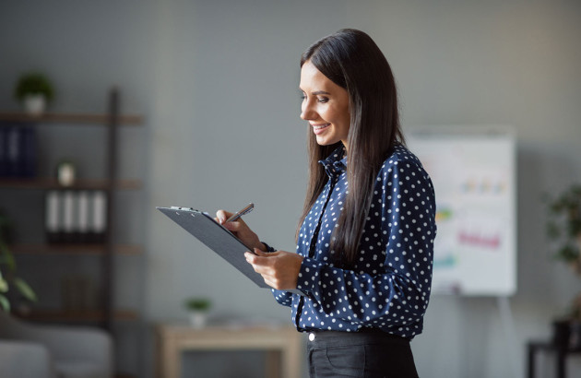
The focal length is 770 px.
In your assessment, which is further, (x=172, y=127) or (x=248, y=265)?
(x=172, y=127)

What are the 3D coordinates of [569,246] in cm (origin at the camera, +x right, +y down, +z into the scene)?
(177, 37, 487)

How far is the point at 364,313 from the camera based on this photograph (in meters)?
1.36

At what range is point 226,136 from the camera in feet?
16.3

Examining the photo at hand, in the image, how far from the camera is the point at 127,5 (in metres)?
4.90

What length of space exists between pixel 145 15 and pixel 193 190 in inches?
46.0

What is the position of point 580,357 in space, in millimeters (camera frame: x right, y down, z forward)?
(1943, 1128, 5129)

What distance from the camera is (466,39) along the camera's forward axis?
5129mm

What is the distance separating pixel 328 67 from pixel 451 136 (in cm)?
349

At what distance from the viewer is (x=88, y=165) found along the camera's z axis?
4812mm

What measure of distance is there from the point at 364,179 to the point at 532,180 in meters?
3.99

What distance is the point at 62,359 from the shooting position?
4066 millimetres

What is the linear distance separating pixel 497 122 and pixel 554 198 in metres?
0.64

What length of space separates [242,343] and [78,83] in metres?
1.92

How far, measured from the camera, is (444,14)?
5.12 m

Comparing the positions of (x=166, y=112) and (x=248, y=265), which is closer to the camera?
(x=248, y=265)

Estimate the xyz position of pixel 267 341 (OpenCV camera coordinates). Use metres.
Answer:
(-0.13, 0.90, 4.52)

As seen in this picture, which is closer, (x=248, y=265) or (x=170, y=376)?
(x=248, y=265)

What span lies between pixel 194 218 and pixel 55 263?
358 cm

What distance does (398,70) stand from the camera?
16.7ft

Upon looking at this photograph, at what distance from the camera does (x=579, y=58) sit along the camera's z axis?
17.0 feet
